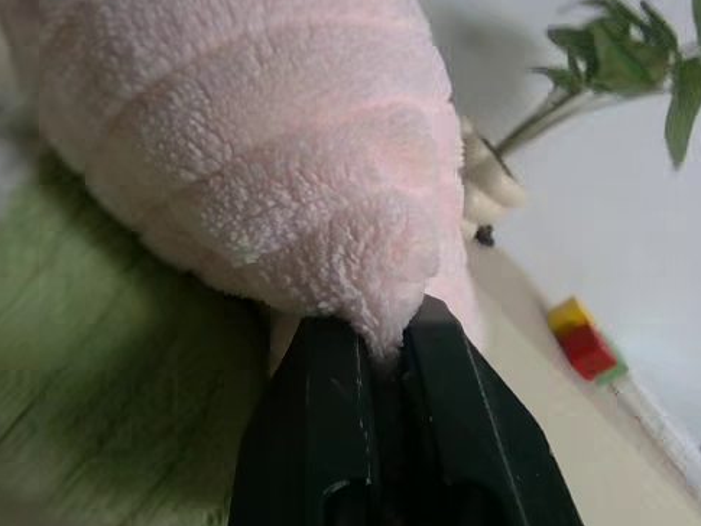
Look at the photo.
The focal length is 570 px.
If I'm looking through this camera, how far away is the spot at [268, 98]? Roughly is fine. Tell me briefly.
Somewhere near 3 inches.
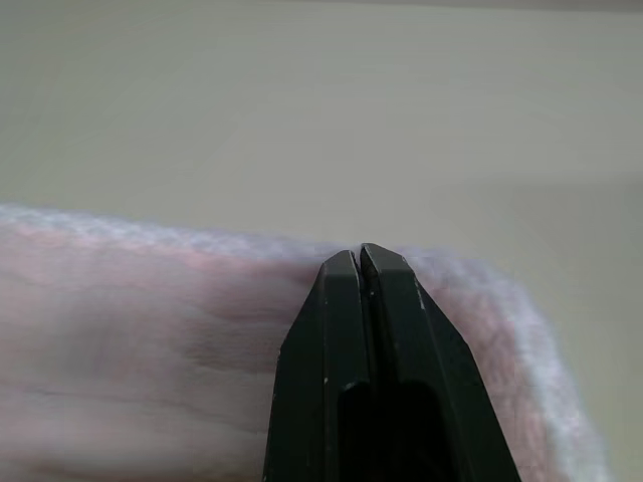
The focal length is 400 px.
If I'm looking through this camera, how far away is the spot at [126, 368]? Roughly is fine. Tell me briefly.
Somewhere near 4 inches.
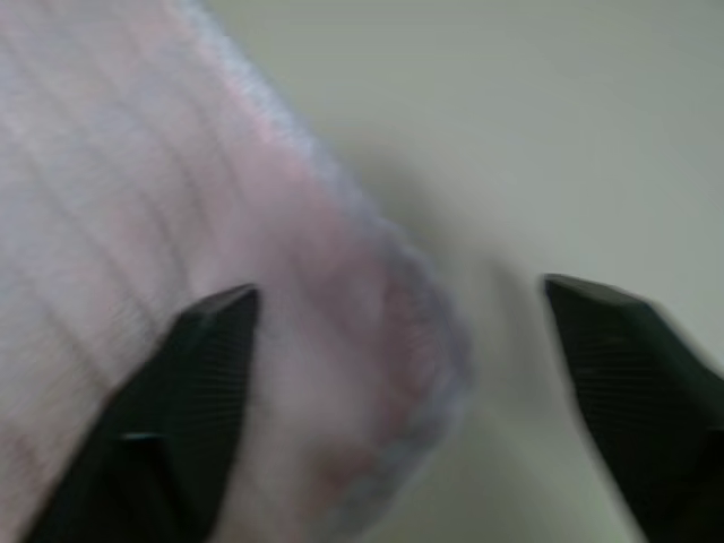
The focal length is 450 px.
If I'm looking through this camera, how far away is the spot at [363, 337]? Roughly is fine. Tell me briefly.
Somewhere near 4 inches.
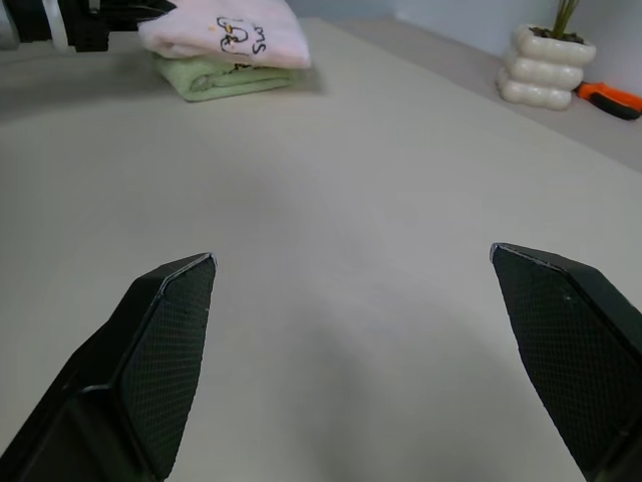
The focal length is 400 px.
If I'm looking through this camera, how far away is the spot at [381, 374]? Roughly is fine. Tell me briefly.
Somewhere near 8 inches.
